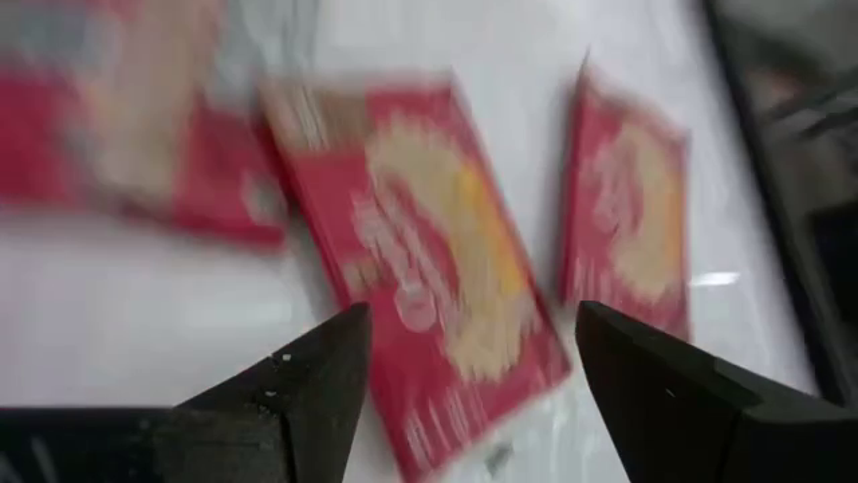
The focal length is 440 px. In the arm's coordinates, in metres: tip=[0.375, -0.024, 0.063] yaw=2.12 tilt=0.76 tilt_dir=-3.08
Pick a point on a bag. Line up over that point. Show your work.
Bag: at (443, 269)
Going straight down, the gripper lands at: (414, 331)
Error right in the picture ~ 0.012 m
Error up in the picture ~ 0.023 m
Picture right, in the arm's axes = (cos(yaw), sin(yaw)) = (cos(2.12), sin(2.12)) = (-0.522, 0.853)
Picture up, in the arm's axes = (-sin(yaw), cos(yaw)) = (-0.853, -0.522)
Move = error right * picture right + error up * picture up = 0.012 * (-0.522, 0.853) + 0.023 * (-0.853, -0.522) = (-0.026, -0.002) m
New position = tip + move = (0.375, -0.024) + (-0.026, -0.002) = (0.349, -0.026) m
Length of the move = sqrt((-0.026)**2 + (-0.002)**2) = 0.026 m
Lined up before moving (within 0.02 m)? 0.026 >= 0.02, so no
